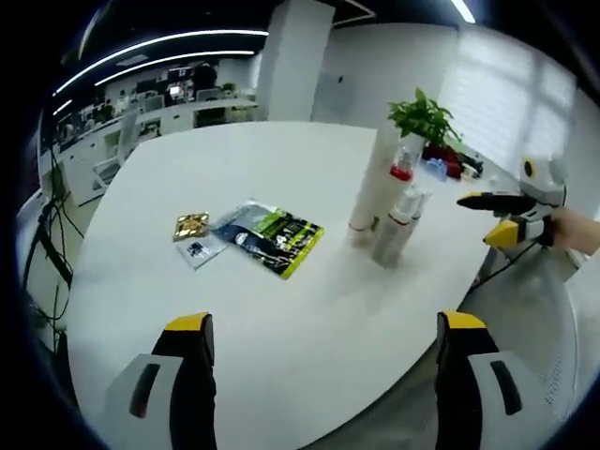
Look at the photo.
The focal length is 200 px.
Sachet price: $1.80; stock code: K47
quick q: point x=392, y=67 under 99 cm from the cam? no
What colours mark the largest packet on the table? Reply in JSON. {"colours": ["black", "green", "yellow", "white"]}
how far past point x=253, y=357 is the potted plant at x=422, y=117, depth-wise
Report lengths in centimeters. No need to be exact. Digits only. 66
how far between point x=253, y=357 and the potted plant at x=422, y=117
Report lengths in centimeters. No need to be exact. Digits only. 115
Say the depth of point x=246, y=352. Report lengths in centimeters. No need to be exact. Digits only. 17
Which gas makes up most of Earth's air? Nitrogen makes up most of Earth's air.
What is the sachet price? The sachet price is $1.80.
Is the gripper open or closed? The gripper is open, with its two fingers wide apart.
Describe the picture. A white table in an office holds a few small packets, some bottles and a green plant, with black, yellow and grey gripper fingers in the foreground.
